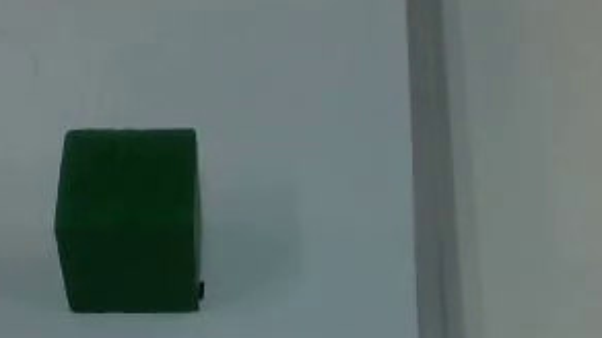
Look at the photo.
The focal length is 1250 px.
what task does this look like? Probably picking up or placing a block
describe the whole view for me A dark green block sits on the left side of a pale, smooth surface. A grey strip runs from top to bottom on the right, with another plain pale area beyond it. The image is dim and a bit blurry, and nothing else stands out apart from a tiny dark bit by the block's lower right corner.
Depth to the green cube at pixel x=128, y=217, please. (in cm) 43.1 centimeters
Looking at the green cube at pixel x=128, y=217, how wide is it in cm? 5.0 centimeters
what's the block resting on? It's resting on a pale, flat surface.
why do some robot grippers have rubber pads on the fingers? Rubber adds friction and a bit of give, so objects are less likely to slip or get damaged.
